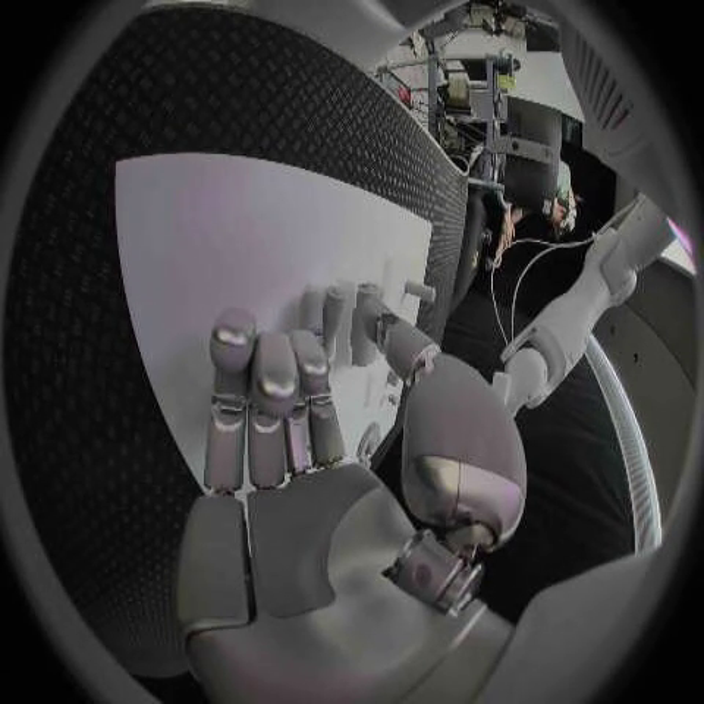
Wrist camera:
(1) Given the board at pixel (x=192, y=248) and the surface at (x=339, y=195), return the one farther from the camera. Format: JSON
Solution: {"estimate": "surface at (x=339, y=195)"}
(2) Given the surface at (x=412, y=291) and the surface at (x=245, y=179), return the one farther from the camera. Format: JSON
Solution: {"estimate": "surface at (x=412, y=291)"}
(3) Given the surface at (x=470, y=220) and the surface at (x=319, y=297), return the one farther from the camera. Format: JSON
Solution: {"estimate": "surface at (x=470, y=220)"}
